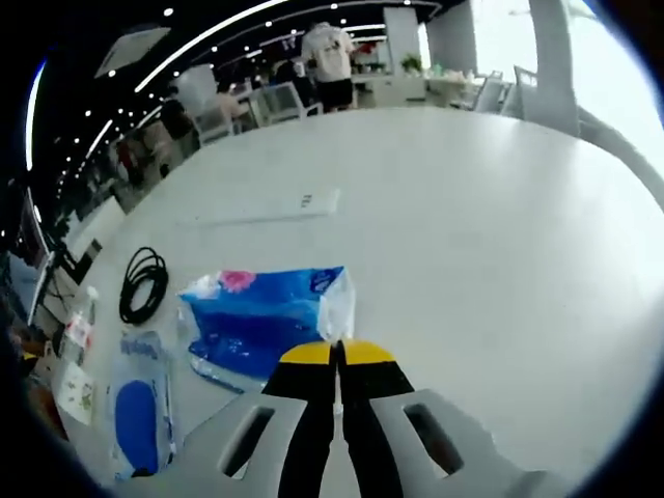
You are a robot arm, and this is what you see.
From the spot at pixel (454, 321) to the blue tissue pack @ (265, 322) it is 0.131 m.
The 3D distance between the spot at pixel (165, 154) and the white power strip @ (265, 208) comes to 4.314 m.
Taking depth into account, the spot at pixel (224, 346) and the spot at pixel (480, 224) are 0.263 m apart.
